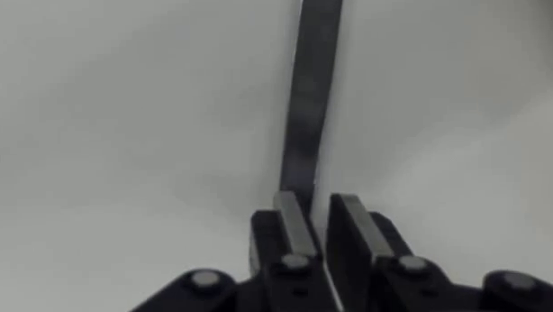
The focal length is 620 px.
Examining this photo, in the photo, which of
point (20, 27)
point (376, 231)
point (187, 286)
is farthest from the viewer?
point (20, 27)

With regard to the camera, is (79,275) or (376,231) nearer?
(376,231)

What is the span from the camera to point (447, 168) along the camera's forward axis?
17.7cm

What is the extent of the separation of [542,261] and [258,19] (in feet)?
0.33

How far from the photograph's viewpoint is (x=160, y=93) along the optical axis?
173 mm

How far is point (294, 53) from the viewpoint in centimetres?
17.4

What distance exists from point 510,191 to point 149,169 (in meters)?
0.10

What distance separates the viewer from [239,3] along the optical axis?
17.3 centimetres

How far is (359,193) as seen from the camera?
0.18 m

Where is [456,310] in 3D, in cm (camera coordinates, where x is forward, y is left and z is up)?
(11.7, -3.2, -2.8)

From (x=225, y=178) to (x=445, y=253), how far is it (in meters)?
0.06

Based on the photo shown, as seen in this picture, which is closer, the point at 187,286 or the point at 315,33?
the point at 187,286

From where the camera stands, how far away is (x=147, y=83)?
0.566 ft

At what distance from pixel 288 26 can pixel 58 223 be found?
86 millimetres

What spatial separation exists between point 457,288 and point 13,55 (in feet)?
0.43

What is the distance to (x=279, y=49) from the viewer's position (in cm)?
17.4

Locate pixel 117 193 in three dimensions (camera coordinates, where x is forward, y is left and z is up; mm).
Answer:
(173, 46, -11)

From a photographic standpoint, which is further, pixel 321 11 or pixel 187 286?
pixel 321 11

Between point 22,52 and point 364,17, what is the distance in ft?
0.32

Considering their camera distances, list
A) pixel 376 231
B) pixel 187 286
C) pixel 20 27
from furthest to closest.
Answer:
pixel 20 27
pixel 376 231
pixel 187 286

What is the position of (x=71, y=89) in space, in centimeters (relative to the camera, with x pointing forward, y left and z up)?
(17.1, 5.9, 1.9)

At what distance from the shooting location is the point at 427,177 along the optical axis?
0.18 m

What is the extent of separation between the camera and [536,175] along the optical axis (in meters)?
0.18
